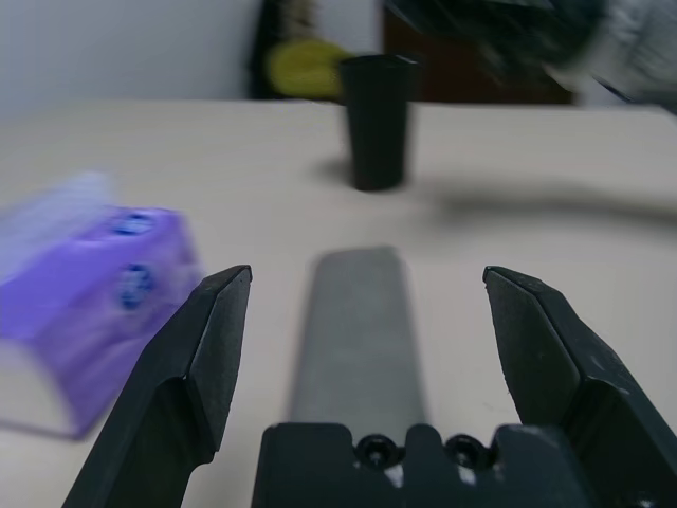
Query: From the camera's viewpoint, is the case located at 359,329 closer in than the black tapered cup located at 378,121?
Result: Yes.
Query: Point 77,279 — depth in millimetres? A rough figure will do. Leave out the unit.
Result: 194
Query: Which would the camera see as farther away: point 355,71 or point 344,342?
Result: point 355,71
Query: Is it point 568,75 or point 85,80 that's farther from the camera?
Result: point 85,80
Query: Depth-wise, how much farther is point 337,203 than point 500,463 in millimetres? A rough figure will do. Leave out the unit.
Result: 327
